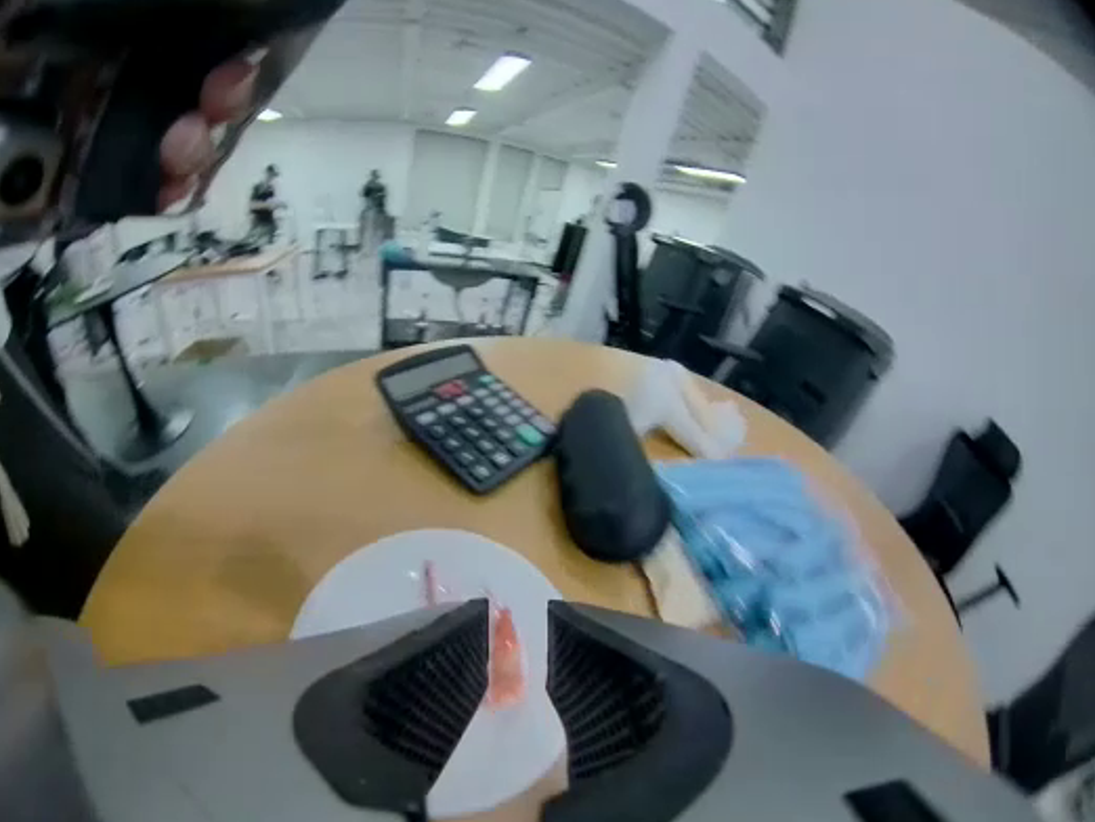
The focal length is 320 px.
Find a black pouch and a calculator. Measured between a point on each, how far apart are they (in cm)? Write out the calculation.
Black pouch: at (615, 504), depth ≈ 18.1 cm
Calculator: at (452, 407), depth ≈ 26.8 cm
Gap in the image plane ≈ 13.4 cm
Depth gap = 26.8 − 18.1 = 8.7 cm
Straight-line distance = √(gap in the image plane² + depth gap²) = √(13.4² + 8.7²) = 16.0 cm
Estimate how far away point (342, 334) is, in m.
2.044
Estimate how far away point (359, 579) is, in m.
0.159
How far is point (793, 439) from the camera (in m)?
0.458
